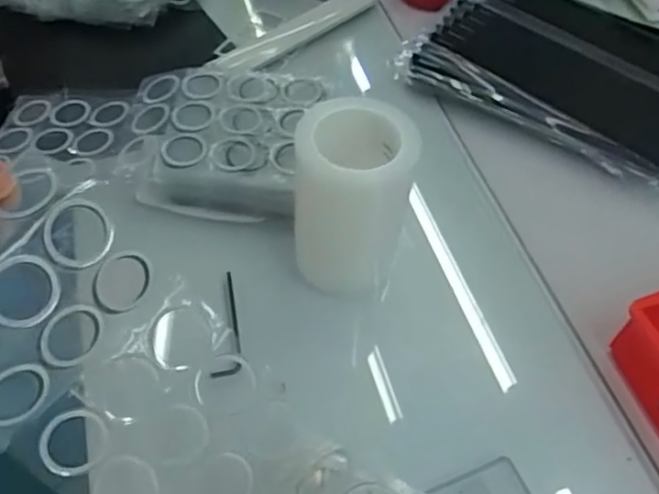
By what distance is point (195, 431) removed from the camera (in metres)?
0.52

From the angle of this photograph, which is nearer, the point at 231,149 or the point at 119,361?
the point at 119,361

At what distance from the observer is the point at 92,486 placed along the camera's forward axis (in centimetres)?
49.2

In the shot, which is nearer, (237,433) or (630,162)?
(237,433)

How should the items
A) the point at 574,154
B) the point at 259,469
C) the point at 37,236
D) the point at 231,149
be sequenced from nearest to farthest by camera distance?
the point at 37,236, the point at 259,469, the point at 231,149, the point at 574,154

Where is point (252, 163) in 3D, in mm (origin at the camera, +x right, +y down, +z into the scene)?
(-89, -96, 707)

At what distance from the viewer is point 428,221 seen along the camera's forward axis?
63.0cm

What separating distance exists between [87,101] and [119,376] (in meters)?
0.47

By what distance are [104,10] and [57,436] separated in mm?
665

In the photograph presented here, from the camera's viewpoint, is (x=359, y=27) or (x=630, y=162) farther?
(x=359, y=27)

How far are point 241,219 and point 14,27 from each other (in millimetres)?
547

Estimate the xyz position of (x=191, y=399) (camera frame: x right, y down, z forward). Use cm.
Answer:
(-11.8, 13.0, 52.6)

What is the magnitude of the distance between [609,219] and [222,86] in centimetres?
51.5

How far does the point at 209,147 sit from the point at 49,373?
0.33 meters

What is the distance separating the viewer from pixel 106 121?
797 millimetres

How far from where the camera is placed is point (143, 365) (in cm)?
51.6

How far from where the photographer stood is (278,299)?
751 millimetres

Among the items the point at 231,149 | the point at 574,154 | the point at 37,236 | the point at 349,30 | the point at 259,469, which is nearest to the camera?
the point at 37,236

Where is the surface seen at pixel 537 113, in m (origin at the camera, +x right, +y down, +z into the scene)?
(0.268, -0.173, 0.800)

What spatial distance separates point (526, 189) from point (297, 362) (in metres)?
0.39

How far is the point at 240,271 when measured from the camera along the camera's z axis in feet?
2.48

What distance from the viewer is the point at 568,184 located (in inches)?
32.04

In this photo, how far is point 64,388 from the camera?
48.4 cm
